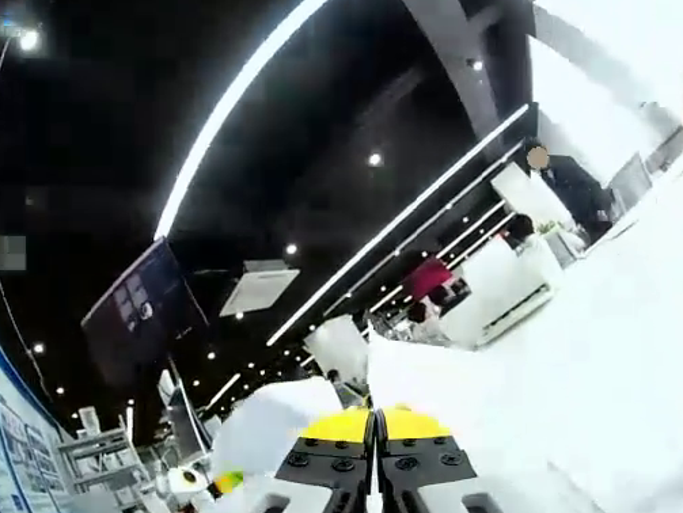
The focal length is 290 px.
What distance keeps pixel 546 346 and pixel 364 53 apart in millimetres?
2602

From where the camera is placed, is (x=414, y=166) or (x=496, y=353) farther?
(x=414, y=166)

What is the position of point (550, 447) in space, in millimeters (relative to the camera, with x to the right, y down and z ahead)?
(154, 143, 136)

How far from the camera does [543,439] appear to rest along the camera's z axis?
6.01 inches

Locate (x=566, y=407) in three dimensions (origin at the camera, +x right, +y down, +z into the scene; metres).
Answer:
(0.195, 0.131, 0.166)

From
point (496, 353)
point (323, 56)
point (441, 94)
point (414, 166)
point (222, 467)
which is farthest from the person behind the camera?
point (414, 166)

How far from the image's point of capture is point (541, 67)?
2.37m

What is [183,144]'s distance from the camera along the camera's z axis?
1979mm

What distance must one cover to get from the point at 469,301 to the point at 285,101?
2204mm

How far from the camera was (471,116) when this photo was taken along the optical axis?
3.20m

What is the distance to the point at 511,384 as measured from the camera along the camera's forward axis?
32.3cm

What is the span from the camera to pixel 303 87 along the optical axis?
2136mm

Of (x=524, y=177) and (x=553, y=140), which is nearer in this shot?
(x=553, y=140)

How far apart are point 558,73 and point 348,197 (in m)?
3.19

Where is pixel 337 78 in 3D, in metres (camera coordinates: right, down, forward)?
(-0.079, -1.589, 2.191)

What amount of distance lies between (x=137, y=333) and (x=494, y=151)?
5441mm

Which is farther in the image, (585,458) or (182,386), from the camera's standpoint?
(182,386)

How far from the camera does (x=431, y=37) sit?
202.2 centimetres

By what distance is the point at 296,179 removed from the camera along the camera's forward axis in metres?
2.97

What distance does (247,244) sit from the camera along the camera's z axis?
330.7 cm

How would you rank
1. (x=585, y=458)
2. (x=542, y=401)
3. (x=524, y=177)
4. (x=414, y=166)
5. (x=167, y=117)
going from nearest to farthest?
(x=585, y=458) < (x=542, y=401) < (x=167, y=117) < (x=414, y=166) < (x=524, y=177)

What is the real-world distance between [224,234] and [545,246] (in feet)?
9.77

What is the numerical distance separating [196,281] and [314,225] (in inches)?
65.22
